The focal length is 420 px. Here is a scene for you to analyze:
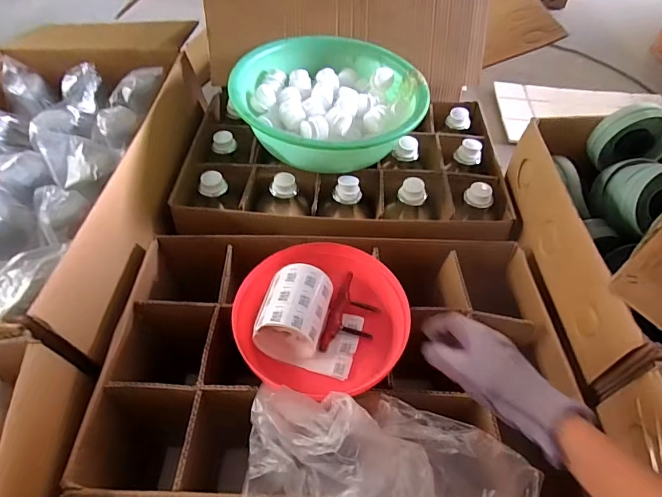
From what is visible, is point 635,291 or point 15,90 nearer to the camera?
point 635,291

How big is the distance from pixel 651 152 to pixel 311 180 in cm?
64.3

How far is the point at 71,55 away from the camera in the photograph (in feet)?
3.144

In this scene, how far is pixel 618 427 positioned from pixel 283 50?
0.857 meters

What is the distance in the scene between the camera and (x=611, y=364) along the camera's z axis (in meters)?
0.525

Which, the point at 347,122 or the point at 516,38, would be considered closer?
the point at 347,122

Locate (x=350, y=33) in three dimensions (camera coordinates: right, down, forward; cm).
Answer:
(4.2, -46.6, 91.4)

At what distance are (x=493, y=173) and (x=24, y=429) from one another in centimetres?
84.2

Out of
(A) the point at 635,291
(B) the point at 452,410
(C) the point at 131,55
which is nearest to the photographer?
(A) the point at 635,291

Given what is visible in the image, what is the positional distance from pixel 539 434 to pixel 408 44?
2.782 ft

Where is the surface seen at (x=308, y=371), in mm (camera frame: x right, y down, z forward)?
(-29, 160, 547)

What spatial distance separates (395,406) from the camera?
1.700ft

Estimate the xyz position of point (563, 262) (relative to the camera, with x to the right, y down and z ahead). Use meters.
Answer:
(0.346, 0.021, 0.626)

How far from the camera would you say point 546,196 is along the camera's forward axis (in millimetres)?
675

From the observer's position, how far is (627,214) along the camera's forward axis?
2.351 feet

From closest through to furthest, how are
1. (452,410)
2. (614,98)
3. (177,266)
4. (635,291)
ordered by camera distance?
(635,291), (452,410), (177,266), (614,98)

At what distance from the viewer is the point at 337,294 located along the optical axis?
613mm

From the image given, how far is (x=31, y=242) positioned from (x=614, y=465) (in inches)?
33.16

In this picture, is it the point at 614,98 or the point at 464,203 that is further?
the point at 614,98

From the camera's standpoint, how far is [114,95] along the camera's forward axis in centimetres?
91.7

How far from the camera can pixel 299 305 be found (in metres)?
0.529

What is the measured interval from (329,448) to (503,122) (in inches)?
49.96

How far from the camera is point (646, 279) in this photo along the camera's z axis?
47.1cm
